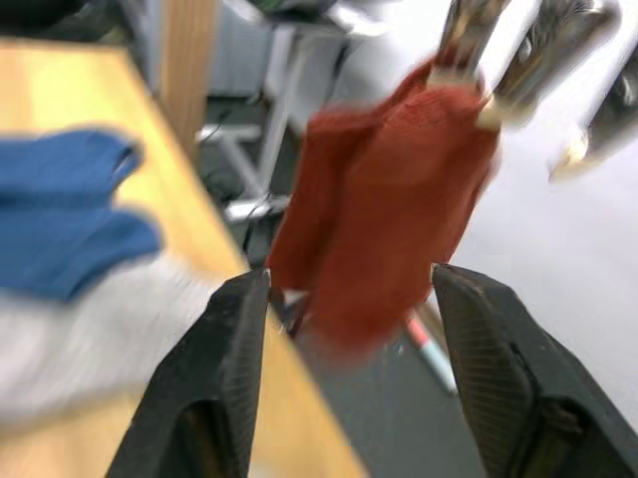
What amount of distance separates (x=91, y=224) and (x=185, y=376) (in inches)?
9.87

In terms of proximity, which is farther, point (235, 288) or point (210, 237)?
point (210, 237)

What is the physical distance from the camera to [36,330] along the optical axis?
8.11 inches

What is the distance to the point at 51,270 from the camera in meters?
0.231

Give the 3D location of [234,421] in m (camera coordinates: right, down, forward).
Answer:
(-0.013, 0.030, 0.063)

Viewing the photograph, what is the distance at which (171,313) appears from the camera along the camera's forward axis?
234 millimetres

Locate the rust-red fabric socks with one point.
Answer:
(399, 209)

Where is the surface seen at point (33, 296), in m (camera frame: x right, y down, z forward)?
(-0.161, 0.034, 0.219)

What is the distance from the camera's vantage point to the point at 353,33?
3.248 feet

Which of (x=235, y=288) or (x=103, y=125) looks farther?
(x=103, y=125)

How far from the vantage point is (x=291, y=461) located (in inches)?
7.99

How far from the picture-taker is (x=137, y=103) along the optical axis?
40.7 cm

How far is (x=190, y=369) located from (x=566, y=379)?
58 mm

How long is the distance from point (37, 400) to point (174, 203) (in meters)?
0.174

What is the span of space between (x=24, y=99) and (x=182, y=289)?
27.1 centimetres

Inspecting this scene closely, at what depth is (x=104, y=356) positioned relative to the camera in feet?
0.677

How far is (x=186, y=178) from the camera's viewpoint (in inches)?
13.73

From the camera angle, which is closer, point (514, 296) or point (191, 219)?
point (514, 296)
